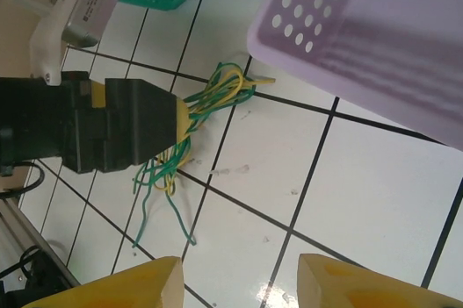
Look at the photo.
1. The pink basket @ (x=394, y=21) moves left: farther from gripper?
No
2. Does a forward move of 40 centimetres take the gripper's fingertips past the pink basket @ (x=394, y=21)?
Yes
